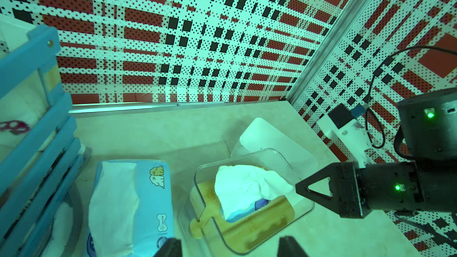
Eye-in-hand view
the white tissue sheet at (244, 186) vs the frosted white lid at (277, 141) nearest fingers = the white tissue sheet
